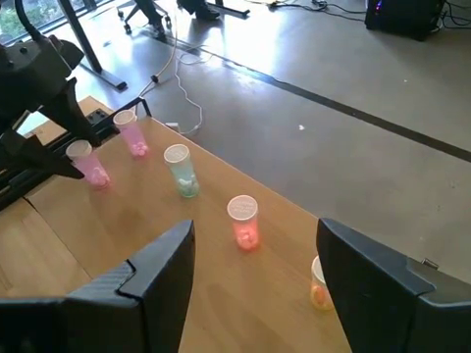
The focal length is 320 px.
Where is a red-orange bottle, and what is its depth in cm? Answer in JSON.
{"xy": [244, 221], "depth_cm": 27.2}
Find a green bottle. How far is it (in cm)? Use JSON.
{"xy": [181, 169], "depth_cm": 33.4}
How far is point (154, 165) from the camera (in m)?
0.419
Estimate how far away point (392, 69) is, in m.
2.187
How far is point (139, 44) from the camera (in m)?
2.915
